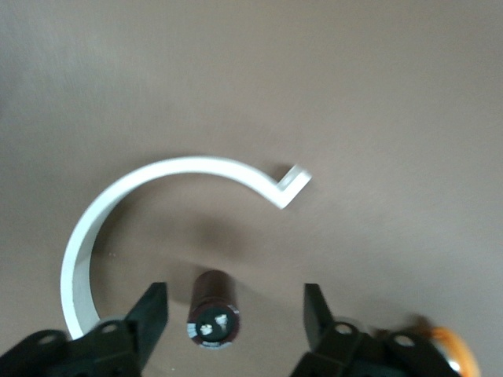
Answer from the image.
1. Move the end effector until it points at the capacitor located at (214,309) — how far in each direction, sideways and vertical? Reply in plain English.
11 mm left and 0 mm down should do it.
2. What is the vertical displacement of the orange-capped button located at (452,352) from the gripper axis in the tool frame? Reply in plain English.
That's 50 mm down, gripper frame.
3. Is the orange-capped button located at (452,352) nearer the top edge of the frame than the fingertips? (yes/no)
No.
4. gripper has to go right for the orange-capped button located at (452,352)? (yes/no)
Yes.
